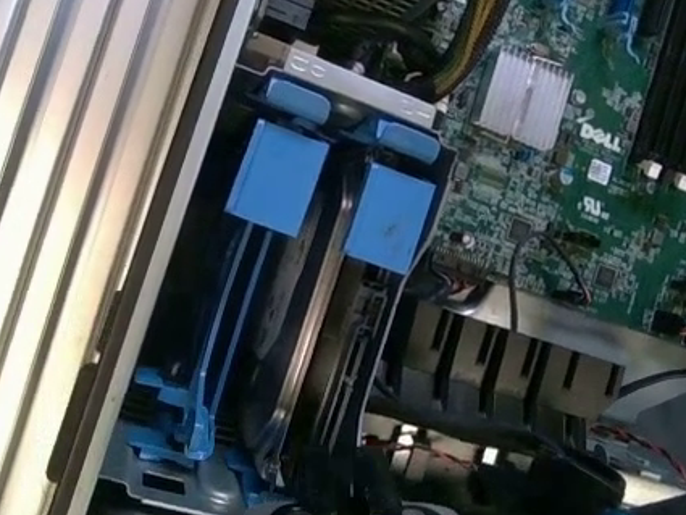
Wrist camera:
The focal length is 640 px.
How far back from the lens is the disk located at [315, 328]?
roughly 17.6 cm
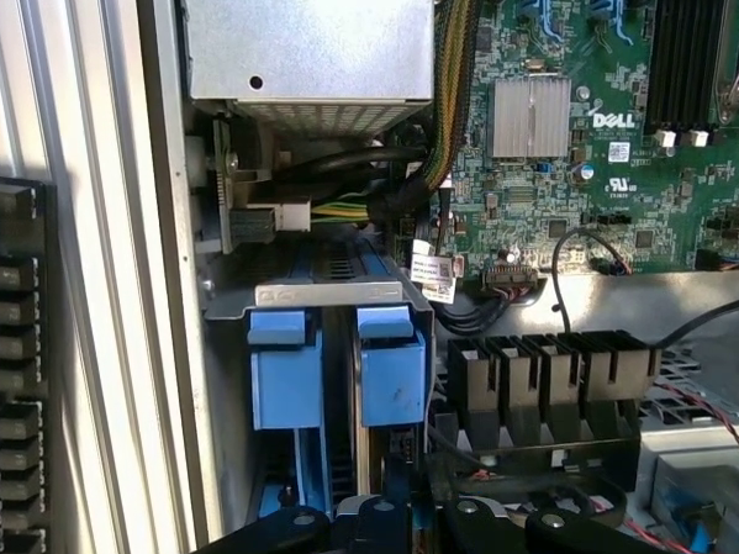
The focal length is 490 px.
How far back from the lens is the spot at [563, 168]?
roughly 27.9 cm
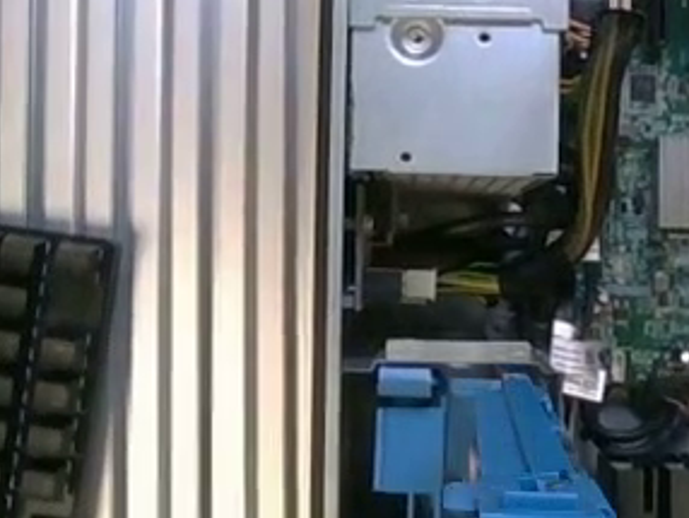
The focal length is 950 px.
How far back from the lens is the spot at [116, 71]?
roughly 45.4 cm
